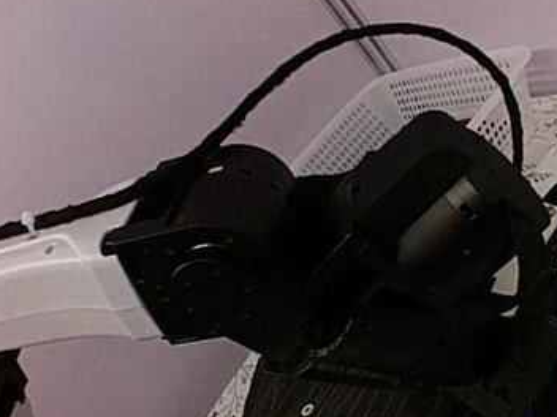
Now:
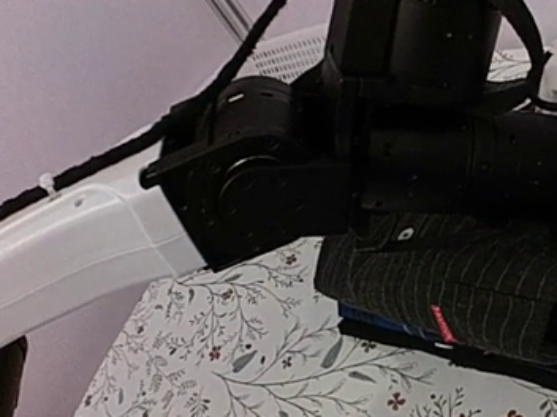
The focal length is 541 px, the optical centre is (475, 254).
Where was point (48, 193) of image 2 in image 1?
moved
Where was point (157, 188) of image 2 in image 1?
moved
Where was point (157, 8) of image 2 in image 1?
[293, 35]
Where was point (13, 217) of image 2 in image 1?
moved
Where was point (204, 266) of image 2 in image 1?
moved
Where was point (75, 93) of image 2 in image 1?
[211, 117]
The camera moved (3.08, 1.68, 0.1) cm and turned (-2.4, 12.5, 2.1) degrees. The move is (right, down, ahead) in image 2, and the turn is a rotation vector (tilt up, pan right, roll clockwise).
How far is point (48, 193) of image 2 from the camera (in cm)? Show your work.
Match in image 1: it moved, so can't triangulate
Estimated depth ≈ 19.1 cm
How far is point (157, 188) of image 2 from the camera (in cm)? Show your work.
Match in image 1: it moved, so can't triangulate
Estimated depth ≈ 18.4 cm
